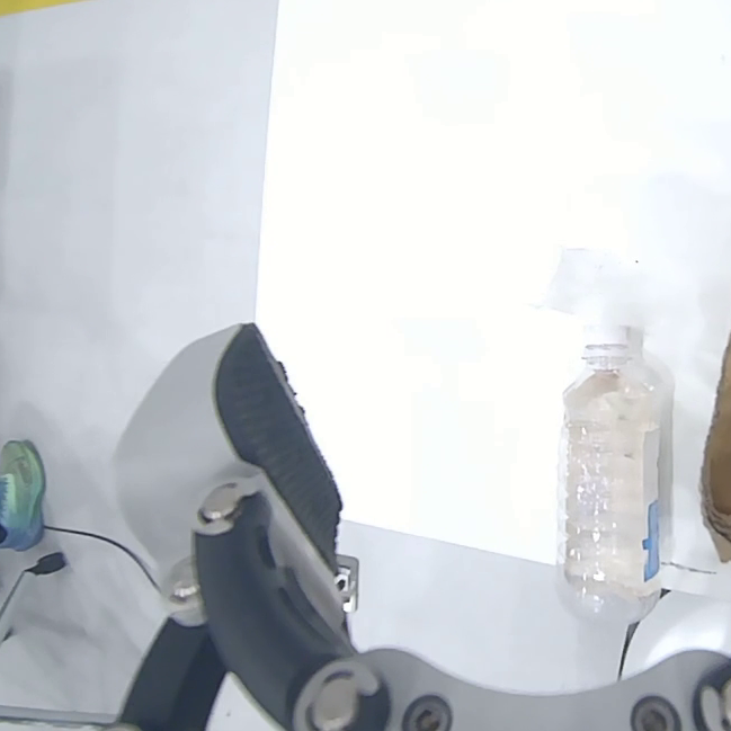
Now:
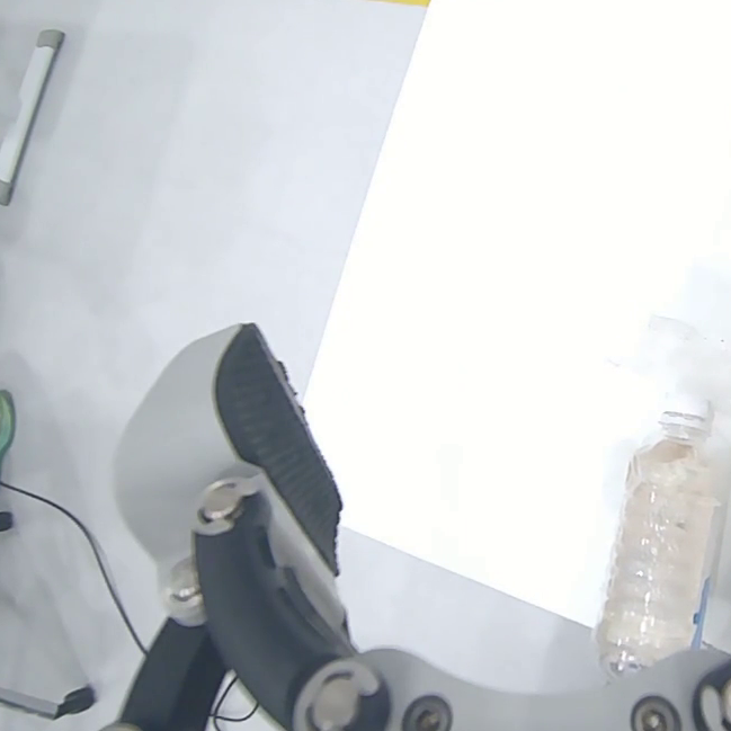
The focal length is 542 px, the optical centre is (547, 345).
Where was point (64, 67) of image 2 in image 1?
[0, 113]
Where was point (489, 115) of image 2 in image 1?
[365, 73]
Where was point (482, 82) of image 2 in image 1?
[352, 39]
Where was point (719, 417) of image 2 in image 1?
[647, 340]
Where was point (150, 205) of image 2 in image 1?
[113, 234]
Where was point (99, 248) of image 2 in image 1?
[77, 286]
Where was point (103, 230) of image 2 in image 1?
[76, 268]
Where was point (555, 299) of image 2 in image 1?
[466, 251]
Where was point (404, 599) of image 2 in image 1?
[437, 562]
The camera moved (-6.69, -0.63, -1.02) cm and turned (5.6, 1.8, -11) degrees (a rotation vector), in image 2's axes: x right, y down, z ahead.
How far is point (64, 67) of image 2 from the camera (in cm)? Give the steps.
Same point in image 1: (0, 113)
Lens distortion: too large to triangulate
Depth ≈ 132.9 cm
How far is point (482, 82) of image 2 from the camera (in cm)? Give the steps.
Same point in image 1: (352, 39)
Lens distortion: too large to triangulate
Depth ≈ 43.3 cm
